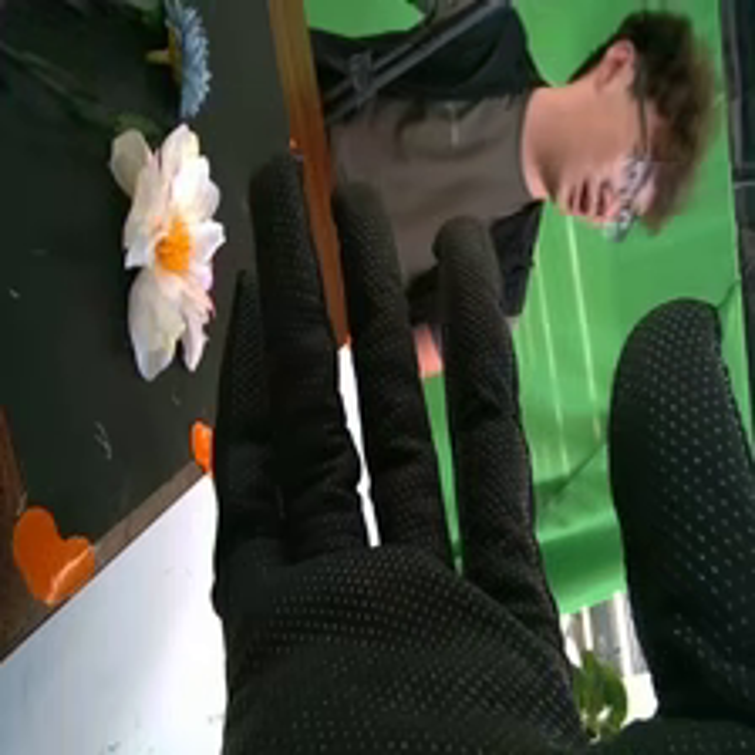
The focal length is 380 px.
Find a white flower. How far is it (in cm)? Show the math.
Location: (170, 230)
Edge pixels: (125, 257), (216, 247)
Span in the image = √((216 - 125)² + (257 - 247)²) = 92 px
Real span ≈ 4.4 cm
Depth = focal length · real span / span in the image = 380 · 4.4 / 92 = 18.2 cm
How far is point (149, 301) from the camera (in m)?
0.17
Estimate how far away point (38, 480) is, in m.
0.13
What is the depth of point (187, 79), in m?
0.21
